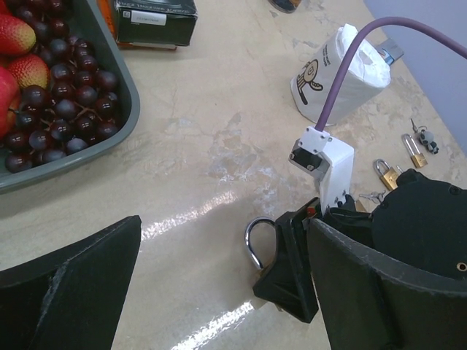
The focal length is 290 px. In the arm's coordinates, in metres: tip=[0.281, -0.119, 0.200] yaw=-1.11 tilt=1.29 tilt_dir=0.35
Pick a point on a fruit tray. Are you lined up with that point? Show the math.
Fruit tray: pixel (88, 25)
Going straight down, the gripper lands at: (165, 267)
Gap right in the image ≈ -0.122 m
Gap up in the image ≈ 0.257 m
Image right, in the arm's axes = (cos(yaw), sin(yaw)) = (cos(-1.11), sin(-1.11)) = (0.445, -0.896)
Image up, in the arm's axes = (-sin(yaw), cos(yaw)) = (0.896, 0.445)
Move = gap right × image right + gap up × image up = -0.122 × (0.445, -0.896) + 0.257 × (0.896, 0.445) = (0.176, 0.224) m
New position = tip + move = (0.281, -0.119) + (0.176, 0.224) = (0.457, 0.105) m
Distance to move = √(0.176² + 0.224²) = 0.285 m
Lined up (within 0.02 m)? 0.285 ≥ 0.02, so no
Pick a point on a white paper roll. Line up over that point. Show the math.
White paper roll: pixel (368, 74)
Going straight down, the gripper lands at: (165, 267)
Gap right in the image ≈ 0.239 m
Gap up in the image ≈ 0.257 m
Image right, in the arm's axes = (cos(yaw), sin(yaw)) = (cos(-1.11), sin(-1.11)) = (0.445, -0.896)
Image up, in the arm's axes = (-sin(yaw), cos(yaw)) = (0.896, 0.445)
Move = gap right × image right + gap up × image up = 0.239 × (0.445, -0.896) + 0.257 × (0.896, 0.445) = (0.337, -0.100) m
New position = tip + move = (0.281, -0.119) + (0.337, -0.100) = (0.618, -0.219) m
Distance to move = √(0.337² + (-0.100)²) = 0.352 m
Lined up to begin with (within 0.02 m)? 0.352 ≥ 0.02, so no
